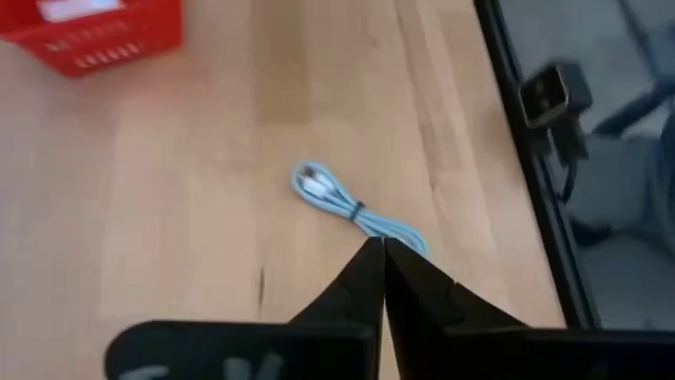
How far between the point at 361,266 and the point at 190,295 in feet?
0.573

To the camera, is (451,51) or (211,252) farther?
(451,51)

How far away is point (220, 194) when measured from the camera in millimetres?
243

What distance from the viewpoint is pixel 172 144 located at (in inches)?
9.78

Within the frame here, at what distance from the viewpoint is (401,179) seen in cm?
27.6

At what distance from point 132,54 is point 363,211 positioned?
8.31 inches

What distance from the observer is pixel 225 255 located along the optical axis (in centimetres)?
22.9

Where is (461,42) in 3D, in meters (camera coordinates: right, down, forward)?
(0.123, -0.153, 0.346)

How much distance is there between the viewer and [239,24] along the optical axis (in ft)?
0.975

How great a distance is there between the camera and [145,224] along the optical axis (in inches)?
8.88

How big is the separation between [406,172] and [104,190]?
21.9 cm

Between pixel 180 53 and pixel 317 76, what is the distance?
0.370 feet

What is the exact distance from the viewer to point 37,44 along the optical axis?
0.208 metres

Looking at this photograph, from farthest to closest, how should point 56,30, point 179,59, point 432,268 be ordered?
point 179,59 > point 56,30 > point 432,268

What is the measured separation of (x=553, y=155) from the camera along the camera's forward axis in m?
0.297

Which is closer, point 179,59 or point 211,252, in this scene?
point 211,252

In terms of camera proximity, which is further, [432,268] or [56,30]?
[56,30]

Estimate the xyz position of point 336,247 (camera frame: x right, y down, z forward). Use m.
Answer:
(-0.003, 0.039, 0.247)

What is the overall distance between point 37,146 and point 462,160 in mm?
318

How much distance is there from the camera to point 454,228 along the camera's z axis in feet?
0.890

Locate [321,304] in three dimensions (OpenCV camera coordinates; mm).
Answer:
(-4, 21, 64)

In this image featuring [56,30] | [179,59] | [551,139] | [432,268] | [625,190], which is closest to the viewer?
[432,268]

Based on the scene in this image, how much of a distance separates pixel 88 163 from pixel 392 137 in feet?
0.743
